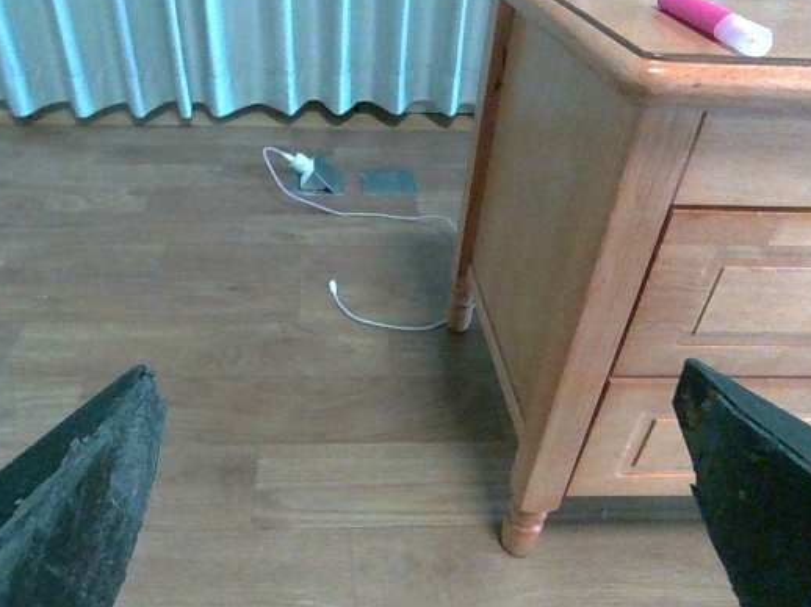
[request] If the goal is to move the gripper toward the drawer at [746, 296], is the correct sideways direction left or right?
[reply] right
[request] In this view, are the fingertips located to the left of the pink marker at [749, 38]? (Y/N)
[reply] Y
